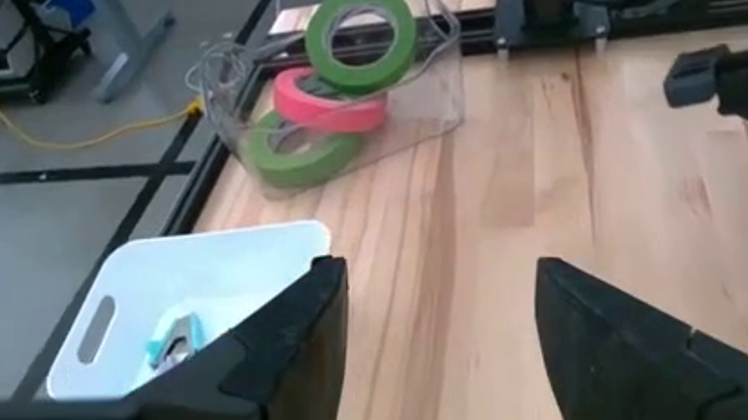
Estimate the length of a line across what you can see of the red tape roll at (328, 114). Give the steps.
True size ~ 11.8 cm
Opposite edges: (273, 84), (379, 125)
Apparent size = sqrt((379 - 273)**2 + (125 - 84)**2) = 114 px
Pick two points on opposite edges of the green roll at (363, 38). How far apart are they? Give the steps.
True size ~ 11.6 cm
Opposite edges: (311, 64), (410, 15)
Apparent size = sqrt((410 - 311)**2 + (64 - 15)**2) = 110 px
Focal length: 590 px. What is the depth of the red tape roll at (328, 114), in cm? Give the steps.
Depth = focal length * true size / apparent size = 590 * 11.8 / 114 = 61.1 cm
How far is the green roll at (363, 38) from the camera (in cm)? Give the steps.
Depth = focal length * true size / apparent size = 590 * 11.6 / 110 = 62.2 cm
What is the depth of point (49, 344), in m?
1.682
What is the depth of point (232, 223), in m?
0.594
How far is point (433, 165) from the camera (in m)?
0.584
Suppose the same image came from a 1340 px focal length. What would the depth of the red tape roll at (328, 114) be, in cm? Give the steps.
Depth = focal length * true size / apparent size = 1340 * 11.8 / 114 = 138.7 cm
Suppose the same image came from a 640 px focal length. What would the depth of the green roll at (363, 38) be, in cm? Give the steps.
Depth = focal length * true size / apparent size = 640 * 11.6 / 110 = 67.5 cm
